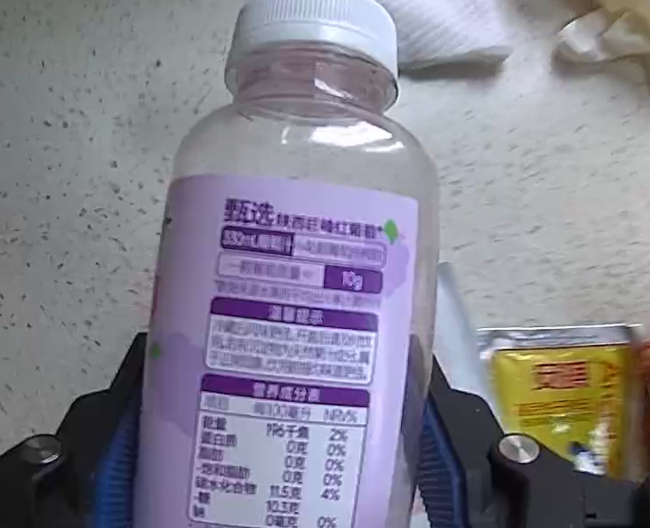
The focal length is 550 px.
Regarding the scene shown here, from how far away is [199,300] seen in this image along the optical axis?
87 mm

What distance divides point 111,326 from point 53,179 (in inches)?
2.34

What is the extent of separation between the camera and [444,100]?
202mm

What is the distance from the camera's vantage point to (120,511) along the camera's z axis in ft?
0.27

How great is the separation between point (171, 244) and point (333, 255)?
29 mm

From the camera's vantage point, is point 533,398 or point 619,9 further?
point 619,9

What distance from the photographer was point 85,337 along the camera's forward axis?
17.2 centimetres

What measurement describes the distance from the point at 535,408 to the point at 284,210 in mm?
139

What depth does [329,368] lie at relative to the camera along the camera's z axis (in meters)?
0.09

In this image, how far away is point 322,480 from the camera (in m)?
0.08

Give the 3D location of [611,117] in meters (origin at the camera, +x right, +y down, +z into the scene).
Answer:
(0.129, -0.061, 0.211)

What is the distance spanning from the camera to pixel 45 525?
0.07 metres

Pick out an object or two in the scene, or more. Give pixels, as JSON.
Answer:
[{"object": "clear empty bottle", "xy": [285, 317]}]

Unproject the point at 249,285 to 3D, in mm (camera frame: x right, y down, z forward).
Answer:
(-12, 4, 86)

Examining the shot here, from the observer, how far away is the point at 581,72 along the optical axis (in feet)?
0.70

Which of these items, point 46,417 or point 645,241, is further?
point 645,241

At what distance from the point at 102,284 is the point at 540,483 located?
0.15m

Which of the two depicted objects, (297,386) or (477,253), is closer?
(297,386)
